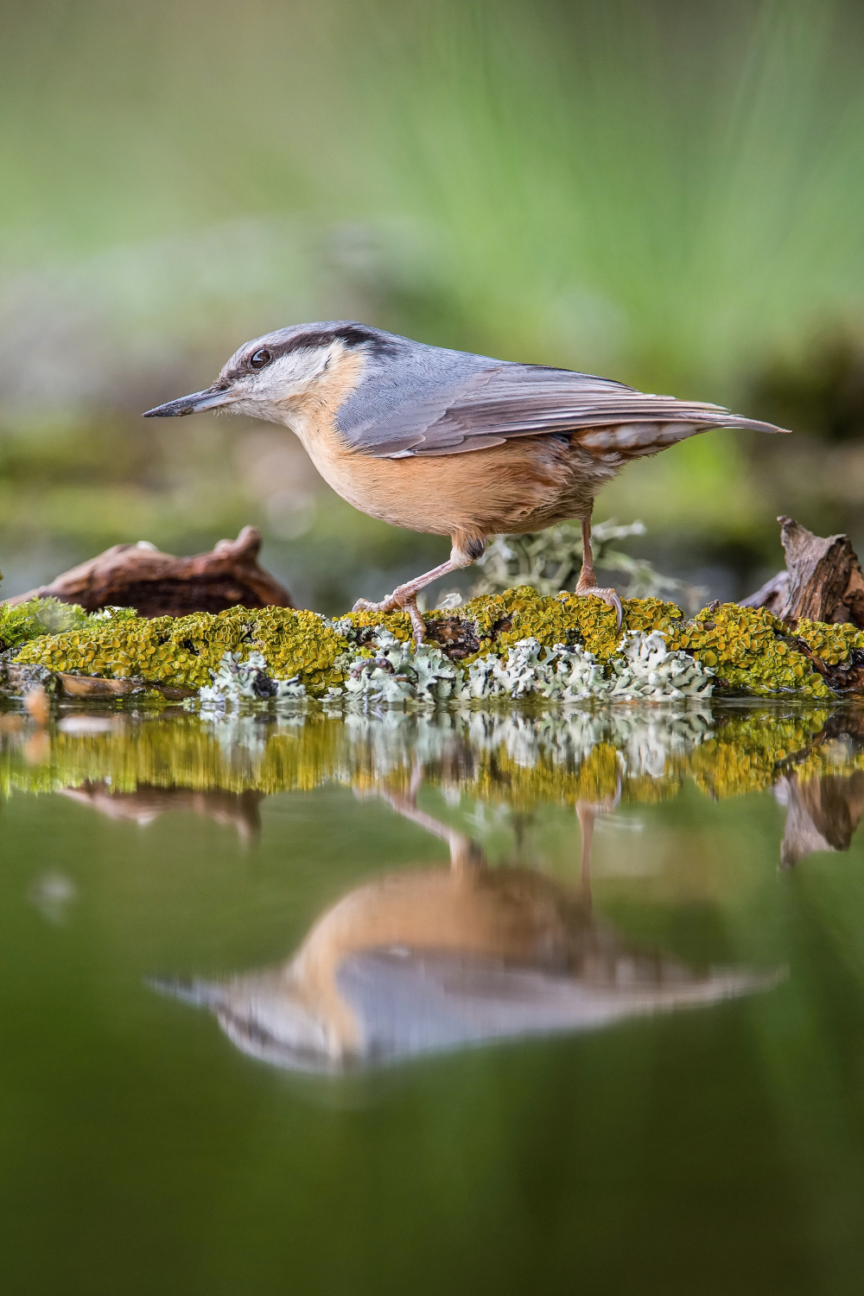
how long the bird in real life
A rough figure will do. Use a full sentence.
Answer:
Tip to tip, the bird measures about 13 cm.
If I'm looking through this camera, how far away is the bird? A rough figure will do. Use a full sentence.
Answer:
The bird lies at roughly 30 cm from the camera.
